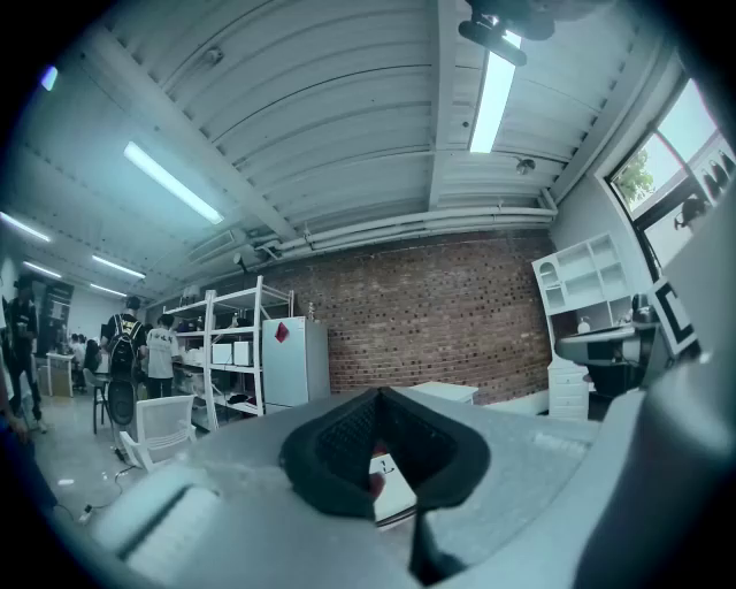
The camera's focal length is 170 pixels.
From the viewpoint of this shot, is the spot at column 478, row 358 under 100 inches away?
yep
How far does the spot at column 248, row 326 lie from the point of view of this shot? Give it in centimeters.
Close to 166.1 centimeters.
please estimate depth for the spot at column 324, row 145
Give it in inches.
Roughly 46.7 inches from the viewpoint.
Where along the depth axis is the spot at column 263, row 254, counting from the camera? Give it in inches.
Looks like 87.2 inches.
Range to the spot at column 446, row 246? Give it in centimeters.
Roughly 201.4 centimeters from the viewpoint.
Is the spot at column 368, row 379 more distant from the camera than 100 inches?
nope
